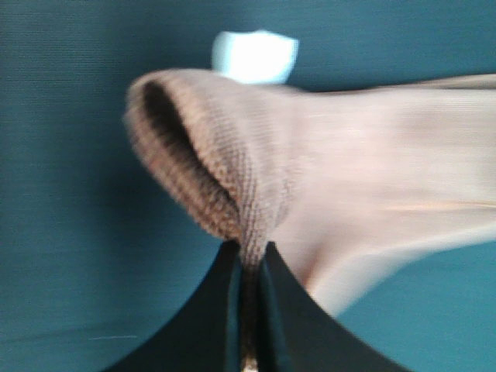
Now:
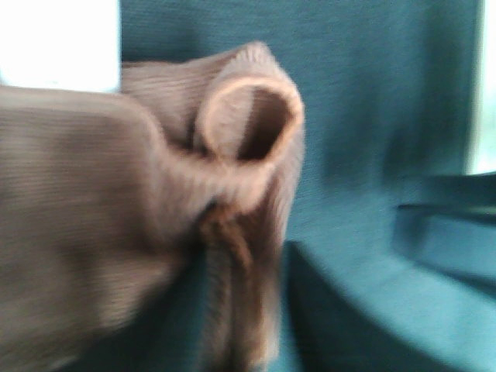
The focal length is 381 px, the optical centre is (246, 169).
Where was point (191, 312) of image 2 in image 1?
on the gripper
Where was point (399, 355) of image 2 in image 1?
on the gripper
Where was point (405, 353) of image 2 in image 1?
on the gripper
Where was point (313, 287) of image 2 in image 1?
on the gripper
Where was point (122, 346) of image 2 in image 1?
on the gripper
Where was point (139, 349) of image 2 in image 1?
on the gripper
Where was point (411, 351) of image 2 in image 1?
on the gripper
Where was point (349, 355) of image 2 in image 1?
on the gripper
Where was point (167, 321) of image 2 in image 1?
on the gripper
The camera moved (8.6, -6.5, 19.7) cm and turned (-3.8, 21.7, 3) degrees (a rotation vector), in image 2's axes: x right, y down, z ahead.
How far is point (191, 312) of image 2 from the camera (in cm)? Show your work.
In image 1: it moves with the camera, so can't triangulate
Depth ~ 9.9 cm
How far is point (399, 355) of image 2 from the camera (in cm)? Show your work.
In image 1: it moves with the camera, so can't triangulate
Depth ~ 6.3 cm
